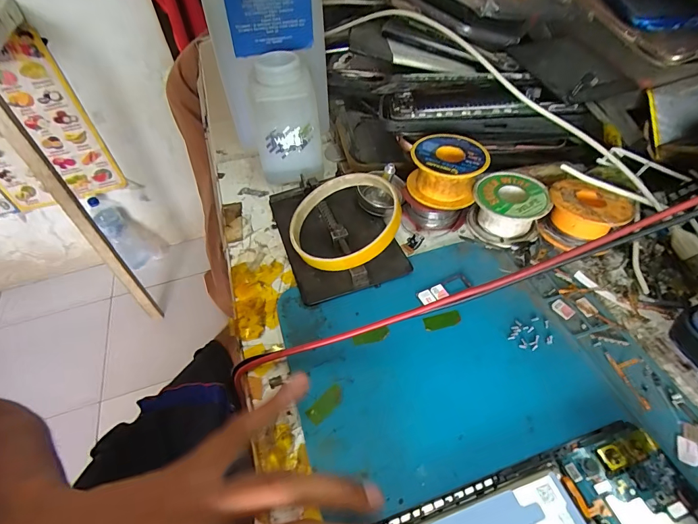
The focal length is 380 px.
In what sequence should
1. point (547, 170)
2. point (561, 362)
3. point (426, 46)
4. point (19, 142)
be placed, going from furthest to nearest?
point (19, 142), point (426, 46), point (547, 170), point (561, 362)

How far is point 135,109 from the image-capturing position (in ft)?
4.103

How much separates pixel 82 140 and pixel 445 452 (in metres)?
1.495

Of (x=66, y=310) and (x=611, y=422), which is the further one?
(x=66, y=310)

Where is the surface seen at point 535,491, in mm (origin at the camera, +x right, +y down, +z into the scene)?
(84, 103, 170)

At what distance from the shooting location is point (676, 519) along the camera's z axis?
163 mm

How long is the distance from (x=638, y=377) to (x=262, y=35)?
35.7 cm

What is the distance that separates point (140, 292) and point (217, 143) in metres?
1.070

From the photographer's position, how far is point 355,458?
0.188m

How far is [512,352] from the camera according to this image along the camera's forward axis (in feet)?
0.737

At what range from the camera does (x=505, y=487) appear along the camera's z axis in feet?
0.566

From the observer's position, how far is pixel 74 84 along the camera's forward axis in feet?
3.803

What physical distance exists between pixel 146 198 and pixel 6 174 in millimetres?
410

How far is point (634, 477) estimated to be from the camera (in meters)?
0.174

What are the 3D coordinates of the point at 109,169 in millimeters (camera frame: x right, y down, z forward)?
(-848, -327, 1348)

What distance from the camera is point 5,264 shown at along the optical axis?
4.821 feet

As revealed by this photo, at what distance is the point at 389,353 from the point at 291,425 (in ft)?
0.224

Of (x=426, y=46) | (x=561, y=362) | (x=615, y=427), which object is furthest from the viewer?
(x=426, y=46)

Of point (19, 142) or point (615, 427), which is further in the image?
point (19, 142)

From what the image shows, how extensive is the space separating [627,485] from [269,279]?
225 mm

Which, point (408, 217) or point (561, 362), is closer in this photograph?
point (561, 362)

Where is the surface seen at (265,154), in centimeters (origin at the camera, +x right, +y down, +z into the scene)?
(-7.0, -9.0, 31.8)

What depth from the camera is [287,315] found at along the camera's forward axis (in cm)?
24.6
